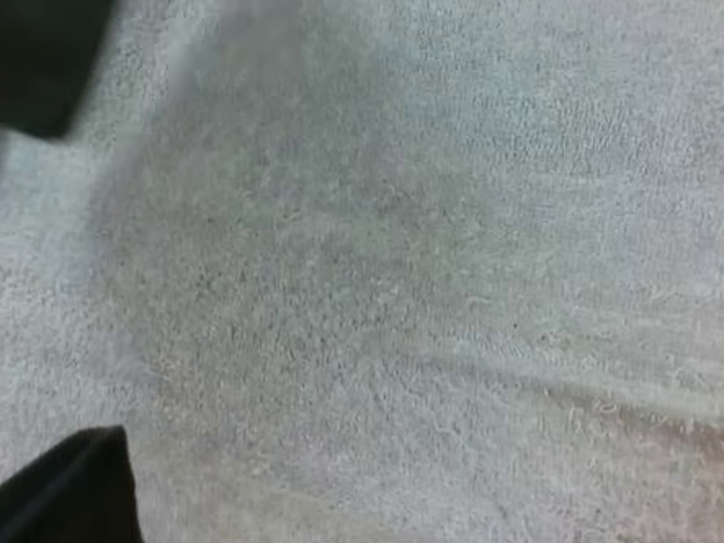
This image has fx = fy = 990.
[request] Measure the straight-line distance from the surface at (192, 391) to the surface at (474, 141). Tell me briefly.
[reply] About 17.3 centimetres apart.
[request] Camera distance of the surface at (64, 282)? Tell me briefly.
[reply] Depth: 50.3 centimetres.
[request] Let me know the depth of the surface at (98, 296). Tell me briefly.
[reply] Estimated at 49.4 centimetres.
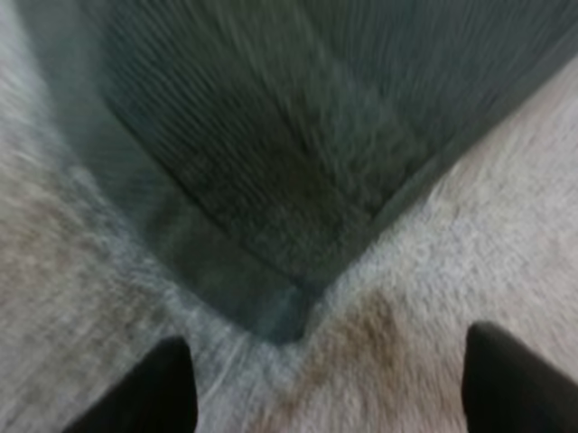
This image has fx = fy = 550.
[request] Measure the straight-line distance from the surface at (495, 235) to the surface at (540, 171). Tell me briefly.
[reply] About 2.1 centimetres apart.
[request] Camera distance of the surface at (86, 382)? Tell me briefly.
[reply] Depth: 12.3 centimetres.
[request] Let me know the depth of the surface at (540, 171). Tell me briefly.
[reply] Estimated at 14.4 centimetres.
